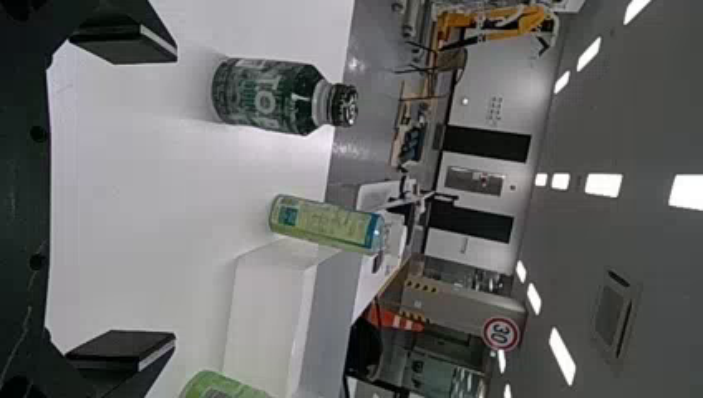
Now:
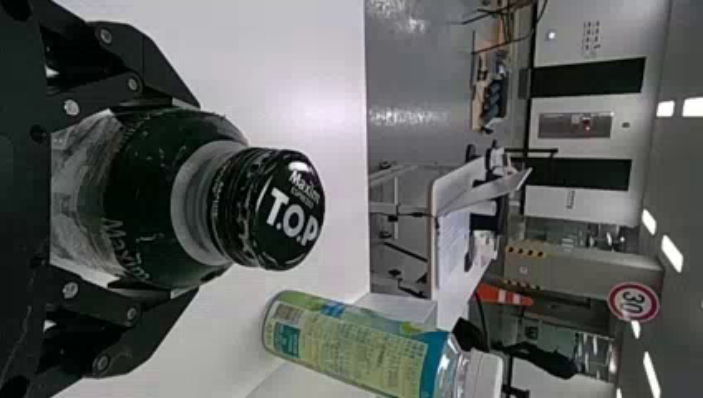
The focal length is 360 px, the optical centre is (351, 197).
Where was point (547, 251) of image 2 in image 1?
[440, 288]
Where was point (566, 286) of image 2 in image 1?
[451, 321]
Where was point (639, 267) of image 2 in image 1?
[509, 309]
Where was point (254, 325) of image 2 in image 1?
[267, 206]
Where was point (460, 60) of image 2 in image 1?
[388, 103]
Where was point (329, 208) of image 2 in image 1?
[311, 156]
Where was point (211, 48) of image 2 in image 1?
[284, 42]
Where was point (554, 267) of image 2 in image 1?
[444, 303]
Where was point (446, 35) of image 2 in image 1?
[381, 80]
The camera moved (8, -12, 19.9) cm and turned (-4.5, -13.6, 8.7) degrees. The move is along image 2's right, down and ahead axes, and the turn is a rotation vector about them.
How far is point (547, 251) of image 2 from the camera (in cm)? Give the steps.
Same point in image 1: (440, 288)
Lens distortion: small
With the camera's turn undone = (440, 288) rotated by (4.5, 13.6, -8.7) degrees = (548, 243)
Disparity in y = 243 - 251 = -8 px, too small to triangulate
Estimated depth ≈ 713.2 cm
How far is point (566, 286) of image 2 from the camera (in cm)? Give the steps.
Same point in image 1: (451, 321)
Lens distortion: small
With the camera's turn undone = (451, 321) rotated by (4.5, 13.6, -8.7) degrees = (565, 277)
Disparity in y = 277 - 286 = -9 px, too small to triangulate
Estimated depth ≈ 696.2 cm
